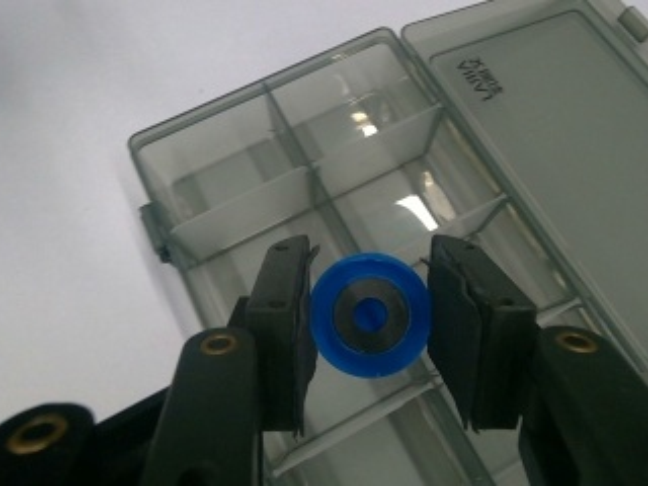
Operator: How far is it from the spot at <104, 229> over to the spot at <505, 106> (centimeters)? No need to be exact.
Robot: Roughly 21 centimetres
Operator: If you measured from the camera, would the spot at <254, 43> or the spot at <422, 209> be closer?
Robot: The spot at <422, 209>
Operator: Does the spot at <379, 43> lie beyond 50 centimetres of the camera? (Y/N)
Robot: N
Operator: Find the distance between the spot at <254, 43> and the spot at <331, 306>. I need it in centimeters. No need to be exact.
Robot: Roughly 21 centimetres
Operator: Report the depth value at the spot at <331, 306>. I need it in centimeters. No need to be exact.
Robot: Roughly 9 centimetres
